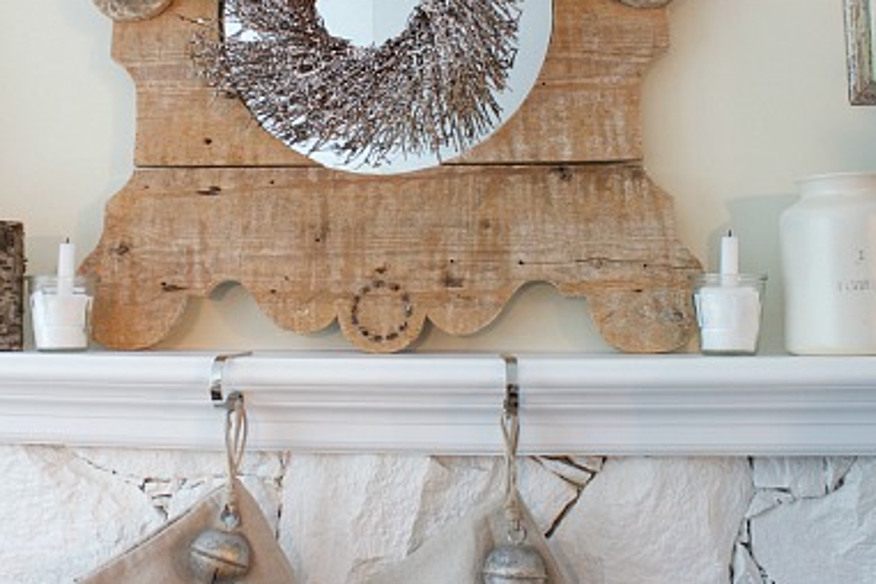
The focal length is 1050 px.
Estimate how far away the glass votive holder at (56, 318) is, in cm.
111.9
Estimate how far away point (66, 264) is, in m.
1.13
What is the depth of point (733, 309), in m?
1.05
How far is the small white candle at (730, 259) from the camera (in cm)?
106.9
